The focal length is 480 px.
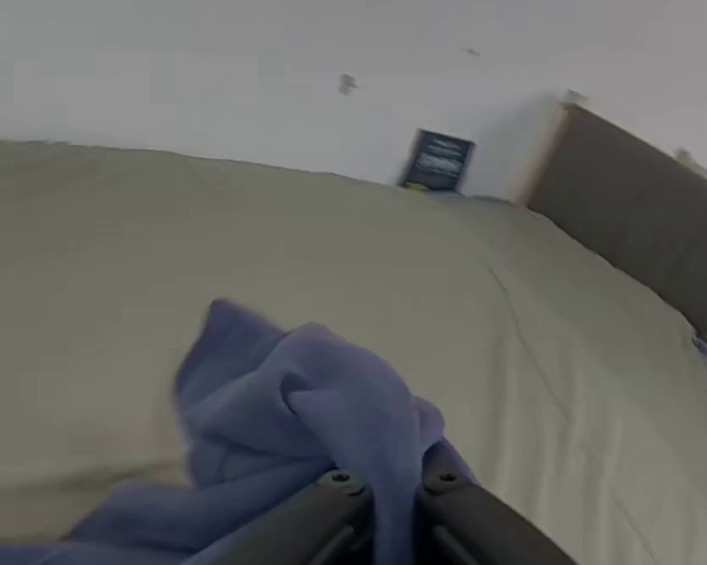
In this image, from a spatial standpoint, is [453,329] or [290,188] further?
[290,188]

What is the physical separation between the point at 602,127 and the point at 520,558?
1130 millimetres

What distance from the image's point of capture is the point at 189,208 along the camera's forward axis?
27.48 inches

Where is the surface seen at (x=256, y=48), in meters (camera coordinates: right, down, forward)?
(-0.193, -0.443, 0.838)

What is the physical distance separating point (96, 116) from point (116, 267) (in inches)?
17.03

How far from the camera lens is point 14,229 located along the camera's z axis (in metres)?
0.51

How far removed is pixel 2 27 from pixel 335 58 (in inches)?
25.79

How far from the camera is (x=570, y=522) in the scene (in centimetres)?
41.2

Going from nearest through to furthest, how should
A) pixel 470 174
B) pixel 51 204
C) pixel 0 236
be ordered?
pixel 0 236 → pixel 51 204 → pixel 470 174

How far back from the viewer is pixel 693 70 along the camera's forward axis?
1.15 metres

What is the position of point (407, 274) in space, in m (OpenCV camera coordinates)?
(0.082, -0.011, 0.726)

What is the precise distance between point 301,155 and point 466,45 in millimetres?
469

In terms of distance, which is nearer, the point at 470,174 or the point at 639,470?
the point at 639,470

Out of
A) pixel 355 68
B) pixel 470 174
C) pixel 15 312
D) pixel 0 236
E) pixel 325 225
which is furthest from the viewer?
pixel 470 174

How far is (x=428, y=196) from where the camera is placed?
1092 millimetres

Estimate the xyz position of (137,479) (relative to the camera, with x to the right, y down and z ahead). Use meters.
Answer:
(-0.166, 0.152, 0.329)

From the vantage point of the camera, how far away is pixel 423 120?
1096 millimetres

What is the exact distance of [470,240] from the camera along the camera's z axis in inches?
35.66

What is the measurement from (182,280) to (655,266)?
0.87m

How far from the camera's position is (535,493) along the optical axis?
0.43 metres

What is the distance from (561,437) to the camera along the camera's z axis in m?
0.51

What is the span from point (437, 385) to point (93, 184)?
57.2cm

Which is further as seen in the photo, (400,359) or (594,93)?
(594,93)
